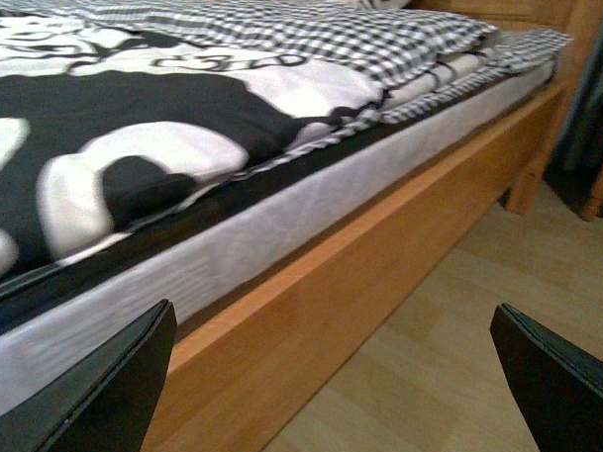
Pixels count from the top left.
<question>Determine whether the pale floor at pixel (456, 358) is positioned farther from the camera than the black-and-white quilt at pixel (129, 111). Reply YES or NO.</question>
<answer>YES</answer>
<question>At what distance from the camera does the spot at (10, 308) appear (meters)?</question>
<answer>The spot at (10, 308) lies at roughly 0.188 m from the camera.</answer>
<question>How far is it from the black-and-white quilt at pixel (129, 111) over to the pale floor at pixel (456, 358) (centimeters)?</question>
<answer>As the crow flies, the black-and-white quilt at pixel (129, 111) to the pale floor at pixel (456, 358) is 67.9 cm.</answer>
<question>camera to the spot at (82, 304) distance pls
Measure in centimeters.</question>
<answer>The spot at (82, 304) is at a depth of 21.3 cm.</answer>
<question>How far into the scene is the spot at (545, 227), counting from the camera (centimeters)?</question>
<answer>Measured from the camera, the spot at (545, 227) is 104.9 cm away.</answer>
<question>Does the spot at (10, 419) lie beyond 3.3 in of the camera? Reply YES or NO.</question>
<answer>NO</answer>
